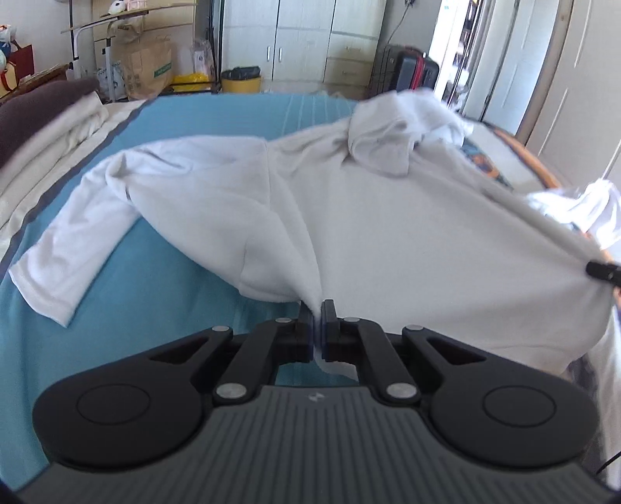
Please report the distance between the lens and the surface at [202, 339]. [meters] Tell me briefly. From where the picture was taken, the surface at [202, 339] is about 0.086 meters away.
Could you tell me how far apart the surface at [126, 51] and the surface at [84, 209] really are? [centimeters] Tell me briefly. The 3D distance between the surface at [126, 51] and the surface at [84, 209] comes to 146.1 centimeters.
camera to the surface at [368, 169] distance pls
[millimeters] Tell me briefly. From the lens, the surface at [368, 169] is about 333 millimeters away.
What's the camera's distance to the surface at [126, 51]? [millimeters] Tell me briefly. The surface at [126, 51] has a depth from the camera of 1051 millimeters.
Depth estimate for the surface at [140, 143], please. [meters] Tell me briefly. The camera sees the surface at [140, 143] at a depth of 0.402 meters.
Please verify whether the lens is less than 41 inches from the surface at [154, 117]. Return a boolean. True
